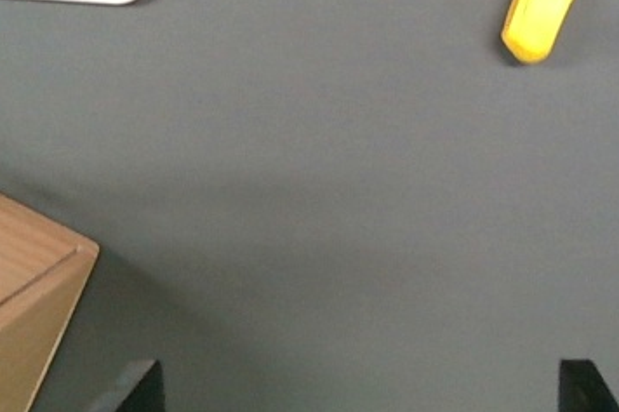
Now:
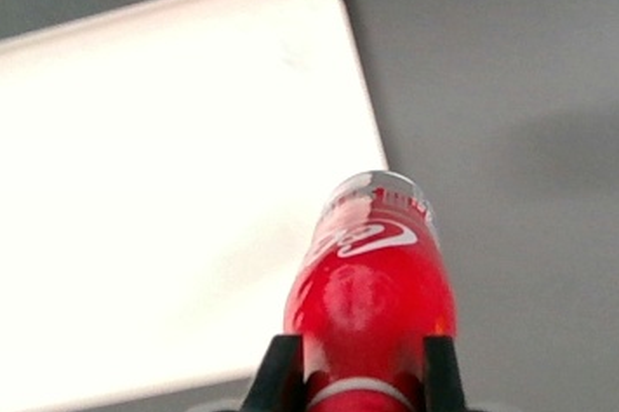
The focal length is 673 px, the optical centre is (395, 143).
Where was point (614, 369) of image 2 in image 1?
[302, 86]
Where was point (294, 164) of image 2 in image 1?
out of view
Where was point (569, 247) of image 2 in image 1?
out of view
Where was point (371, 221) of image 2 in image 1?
out of view
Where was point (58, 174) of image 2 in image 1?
out of view
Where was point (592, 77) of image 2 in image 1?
out of view
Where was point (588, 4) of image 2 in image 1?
out of view
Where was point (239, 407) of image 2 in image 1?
on the gripper
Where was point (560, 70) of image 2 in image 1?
out of view
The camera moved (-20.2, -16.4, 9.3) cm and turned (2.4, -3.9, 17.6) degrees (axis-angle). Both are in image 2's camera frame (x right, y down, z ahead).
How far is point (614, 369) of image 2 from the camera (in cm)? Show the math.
Same point in image 1: (302, 86)
Lens distortion: small
With the camera's turn undone = (302, 86) rotated by (-2.4, 3.9, -17.6) degrees = (339, 138)
Parallax in x = 339 - 614 = -275 px
Pixels from centre = 339 - 395 = -56 px
Depth = (focal length · move right - pixels from centre · move ahead) / parallax = (673 · (-20.2) - (-56) · 9.3) / (-275) = (-13594.6 - (-520.8)) / (-275) = -13073.8 / (-275) = 47.5 cm
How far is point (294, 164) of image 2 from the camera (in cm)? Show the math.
Same point in image 1: out of view, so can't triangulate
Estimated depth ≈ 44.6 cm
